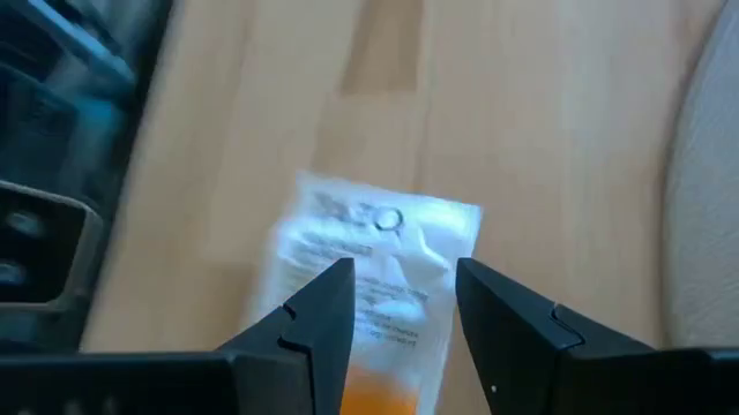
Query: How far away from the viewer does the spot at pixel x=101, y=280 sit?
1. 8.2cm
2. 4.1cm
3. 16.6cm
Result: 3.
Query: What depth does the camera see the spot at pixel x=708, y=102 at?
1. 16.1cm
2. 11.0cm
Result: 2.
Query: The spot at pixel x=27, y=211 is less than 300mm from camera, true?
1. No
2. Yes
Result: 2.
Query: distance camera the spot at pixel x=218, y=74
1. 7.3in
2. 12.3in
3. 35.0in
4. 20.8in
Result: 1.
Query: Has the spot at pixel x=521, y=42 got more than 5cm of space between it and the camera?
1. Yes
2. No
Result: 1.
